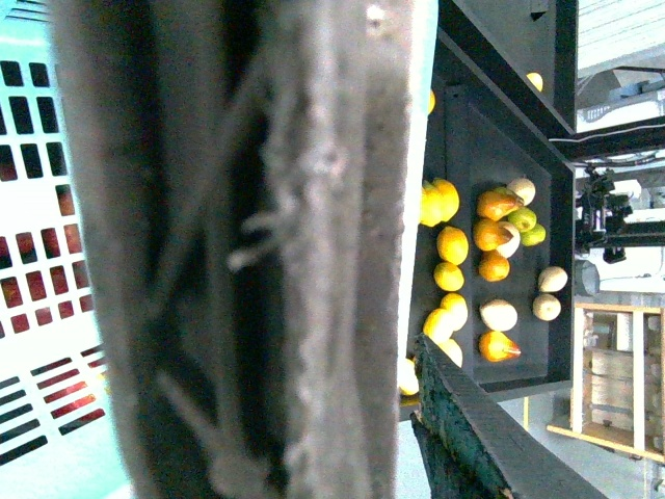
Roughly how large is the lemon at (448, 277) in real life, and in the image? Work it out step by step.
Physical span ≈ 6.8 cm
Edge pixels: (436, 265), (459, 288)
Span in the image = √((459 - 436)² + (288 - 265)²) = 33 px
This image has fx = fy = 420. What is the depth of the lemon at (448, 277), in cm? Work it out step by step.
Depth = focal length · physical span / span in the image = 420 · 6.8 / 33 = 86.5 cm
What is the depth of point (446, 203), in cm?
83.1
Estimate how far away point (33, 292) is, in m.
0.268
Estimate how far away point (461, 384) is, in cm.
7.9
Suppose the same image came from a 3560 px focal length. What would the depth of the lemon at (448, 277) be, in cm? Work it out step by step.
Depth = focal length · physical span / span in the image = 3560 · 6.8 / 33 = 733.6 cm
